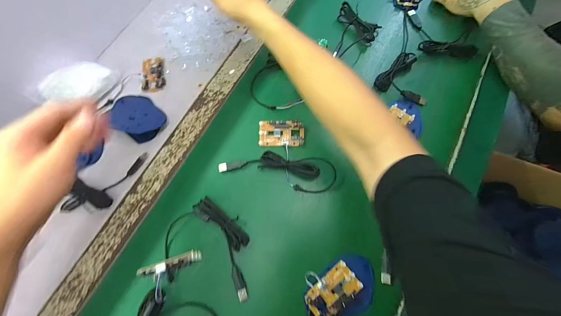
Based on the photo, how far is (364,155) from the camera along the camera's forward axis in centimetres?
26.5

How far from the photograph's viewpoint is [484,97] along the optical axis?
0.463 m

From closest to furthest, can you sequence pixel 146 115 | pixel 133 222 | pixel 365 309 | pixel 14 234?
pixel 14 234
pixel 365 309
pixel 133 222
pixel 146 115

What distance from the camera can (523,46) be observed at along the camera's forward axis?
427mm

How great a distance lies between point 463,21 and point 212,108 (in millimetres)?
548

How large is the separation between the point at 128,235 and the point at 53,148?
0.202 meters

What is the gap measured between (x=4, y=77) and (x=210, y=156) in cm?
41.9

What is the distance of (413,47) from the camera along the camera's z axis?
486mm

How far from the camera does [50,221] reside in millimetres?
394

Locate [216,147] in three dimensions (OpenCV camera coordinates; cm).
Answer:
(-11.1, -1.8, 41.9)

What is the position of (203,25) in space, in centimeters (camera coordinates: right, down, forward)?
(-16.3, -28.1, 50.5)

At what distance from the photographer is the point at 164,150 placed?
42.5 cm

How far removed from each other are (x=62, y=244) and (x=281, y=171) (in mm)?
374

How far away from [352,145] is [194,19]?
0.452 m

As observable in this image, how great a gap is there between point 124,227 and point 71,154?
0.189 meters

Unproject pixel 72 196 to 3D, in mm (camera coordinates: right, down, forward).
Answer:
(-349, 65, 401)

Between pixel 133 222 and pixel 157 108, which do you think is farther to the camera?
pixel 157 108

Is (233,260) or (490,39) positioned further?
(490,39)

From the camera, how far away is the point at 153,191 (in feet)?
1.320

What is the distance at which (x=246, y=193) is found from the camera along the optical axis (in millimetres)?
407

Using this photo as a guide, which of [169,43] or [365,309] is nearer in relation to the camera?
[365,309]

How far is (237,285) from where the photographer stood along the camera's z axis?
35.2cm

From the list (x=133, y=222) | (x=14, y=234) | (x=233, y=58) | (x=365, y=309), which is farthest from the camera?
(x=233, y=58)
